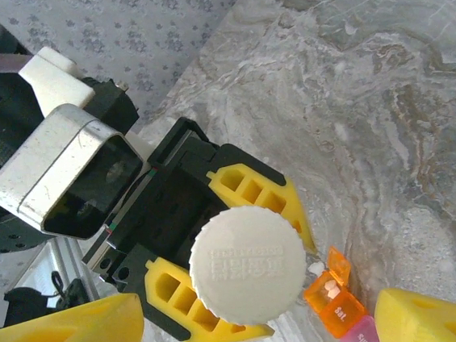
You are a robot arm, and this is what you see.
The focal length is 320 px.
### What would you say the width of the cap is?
4.0 cm

